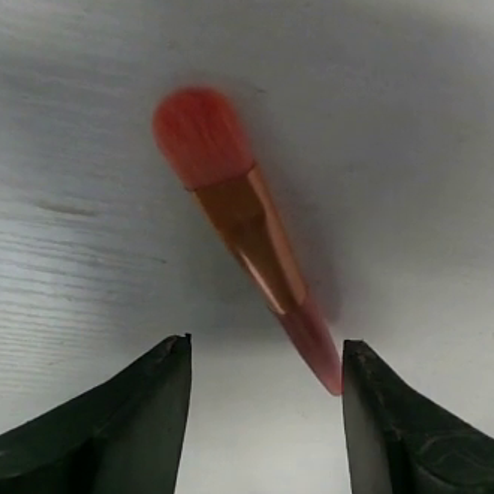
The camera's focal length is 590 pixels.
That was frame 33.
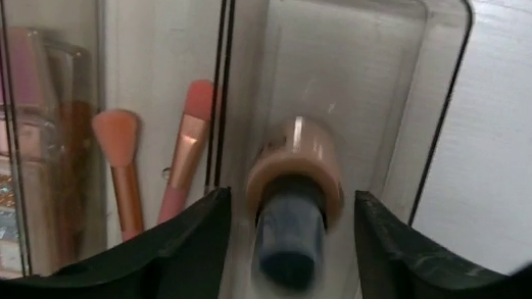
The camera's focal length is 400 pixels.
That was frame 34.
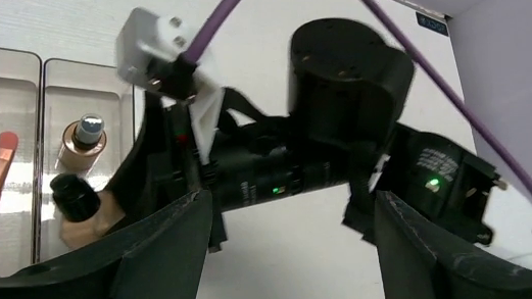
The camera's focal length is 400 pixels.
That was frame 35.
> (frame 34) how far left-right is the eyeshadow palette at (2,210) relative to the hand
13.6 cm left
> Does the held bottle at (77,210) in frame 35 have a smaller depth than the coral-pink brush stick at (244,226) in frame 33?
No
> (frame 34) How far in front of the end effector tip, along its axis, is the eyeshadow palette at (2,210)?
Roughly 1.3 cm
